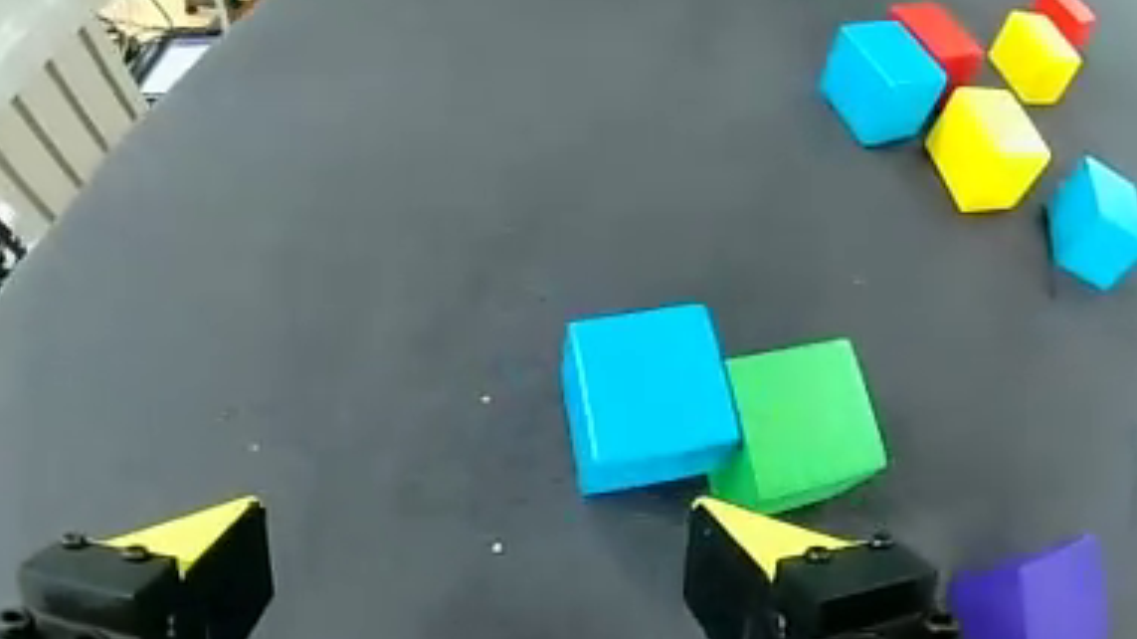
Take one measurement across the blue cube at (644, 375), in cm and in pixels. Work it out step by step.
Actual size ≈ 3.3 cm
Opposite edges: (633, 314), (663, 481)
Size in pixels = √((663 - 633)² + (481 - 314)²) = 170 px
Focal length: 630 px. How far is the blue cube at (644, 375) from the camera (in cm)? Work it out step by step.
Distance from the camera = focal length × actual size / size in pixels = 630 × 3.3 / 170 = 12.2 cm
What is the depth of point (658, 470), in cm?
11.5
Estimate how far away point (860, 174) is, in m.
0.18
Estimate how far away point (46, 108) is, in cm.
39.1
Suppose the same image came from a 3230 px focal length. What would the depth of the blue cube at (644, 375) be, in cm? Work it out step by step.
Distance from the camera = focal length × actual size / size in pixels = 3230 × 3.3 / 170 = 62.7 cm
